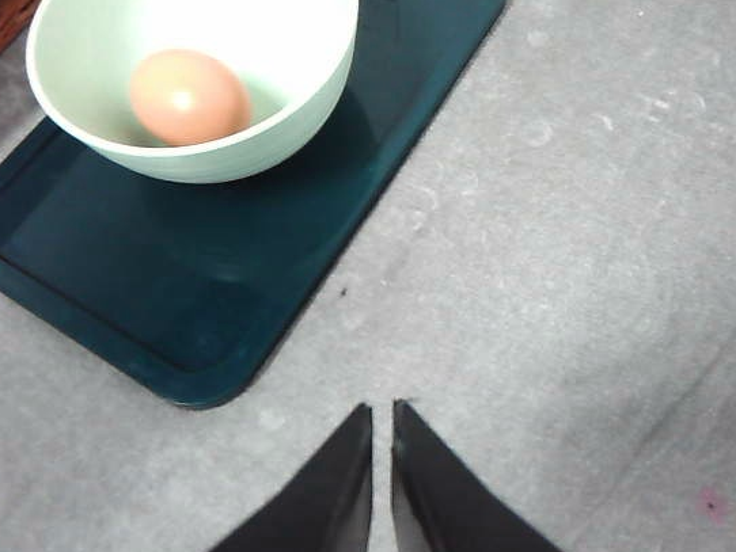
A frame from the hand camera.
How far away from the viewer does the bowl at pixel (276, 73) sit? Roughly 29.6cm.
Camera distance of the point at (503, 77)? Roughly 29.7cm.
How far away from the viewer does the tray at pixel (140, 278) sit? Roughly 26.8cm.
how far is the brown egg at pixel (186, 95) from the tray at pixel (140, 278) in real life Roughly 8.0cm.
